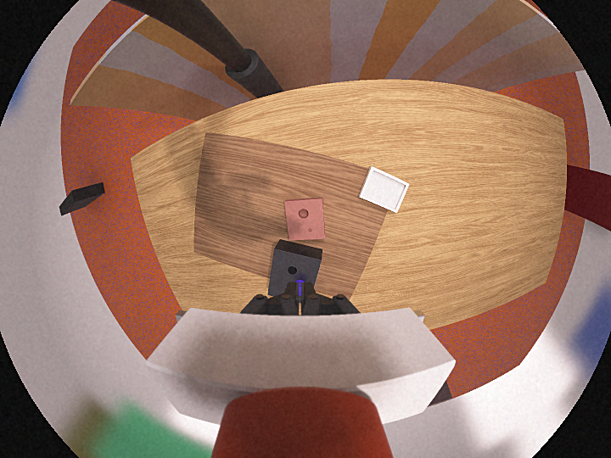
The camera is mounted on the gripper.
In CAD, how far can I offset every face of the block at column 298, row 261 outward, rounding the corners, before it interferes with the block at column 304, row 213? 0.5 inches
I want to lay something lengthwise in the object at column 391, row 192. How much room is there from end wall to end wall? 3.4 inches
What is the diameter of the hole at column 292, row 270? 0.9 inches
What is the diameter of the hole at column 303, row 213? 0.9 inches
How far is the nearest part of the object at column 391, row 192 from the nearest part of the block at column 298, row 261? 6.3 inches
